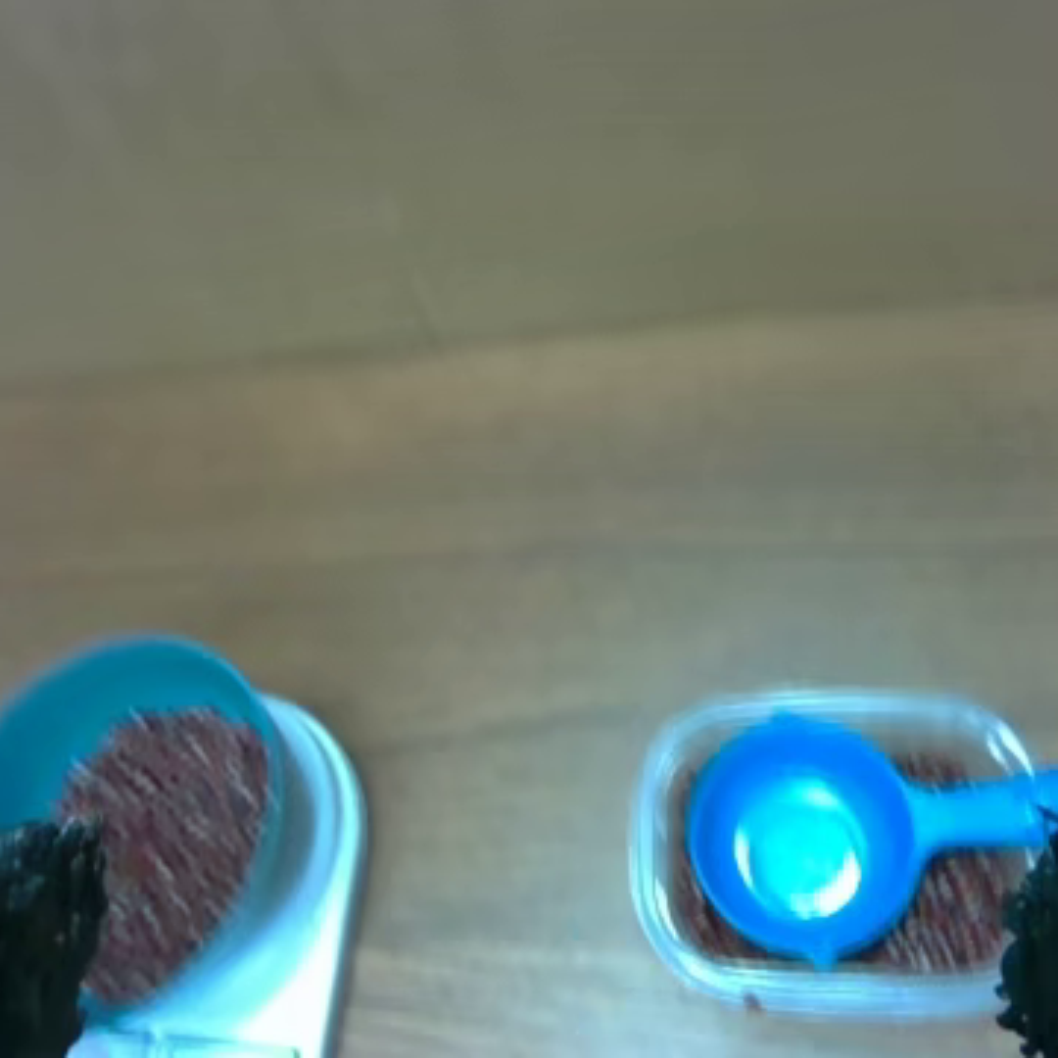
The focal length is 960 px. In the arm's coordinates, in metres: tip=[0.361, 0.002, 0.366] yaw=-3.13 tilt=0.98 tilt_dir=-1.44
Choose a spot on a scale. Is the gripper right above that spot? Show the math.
Scale: pixel (263, 1015)
Where the gripper would land: (724, 1045)
Gap right in the picture: about -0.206 m
Gap up in the picture: about 0.012 m
Picture right, in the arm's axes = (cos(yaw), sin(yaw)) = (cos(-3.13), sin(-3.13)) = (-1.000, -0.012)
Picture up, in the arm's axes = (-sin(yaw), cos(yaw)) = (0.012, -1.000)
Move = gap right * picture right + gap up * picture up = -0.206 * (-1.000, -0.012) + 0.012 * (0.012, -1.000) = (0.206, -0.010) m
Target = tip + move = (0.361, 0.002) + (0.206, -0.010) = (0.567, -0.008) m
Distance to move = sqrt(0.206^2 + (-0.010)^2) = 0.206 m
Lined up (within 0.02 m)? 0.206 >= 0.02, so no
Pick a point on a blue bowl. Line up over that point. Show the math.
Blue bowl: pixel (145, 674)
Where the gripper would land: (724, 1045)
Gap right in the picture: about -0.262 m
Gap up in the picture: about 0.156 m
Picture right, in the arm's axes = (cos(yaw), sin(yaw)) = (cos(-3.13), sin(-3.13)) = (-1.000, -0.012)
Picture up, in the arm's axes = (-sin(yaw), cos(yaw)) = (0.012, -1.000)
Move = gap right * picture right + gap up * picture up = -0.262 * (-1.000, -0.012) + 0.156 * (0.012, -1.000) = (0.264, -0.153) m
Target = tip + move = (0.361, 0.002) + (0.264, -0.153) = (0.625, -0.151) m
Distance to move = sqrt(0.264^2 + (-0.153)^2) = 0.305 m
Lined up to begin with (within 0.02 m)? 0.305 >= 0.02, so no
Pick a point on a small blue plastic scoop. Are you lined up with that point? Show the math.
Small blue plastic scoop: pixel (818, 839)
Where the gripper would land: (724, 1045)
Gap right in the picture: about 0.046 m
Gap up in the picture: about 0.074 m
Picture right, in the arm's axes = (cos(yaw), sin(yaw)) = (cos(-3.13), sin(-3.13)) = (-1.000, -0.012)
Picture up, in the arm's axes = (-sin(yaw), cos(yaw)) = (0.012, -1.000)
Move = gap right * picture right + gap up * picture up = 0.046 * (-1.000, -0.012) + 0.074 * (0.012, -1.000) = (-0.045, -0.075) m
Target = tip + move = (0.361, 0.002) + (-0.045, -0.075) = (0.316, -0.073) m
Distance to move = sqrt((-0.045)^2 + (-0.075)^2) = 0.087 m
Lined up (within 0.02 m)? 0.087 >= 0.02, so no
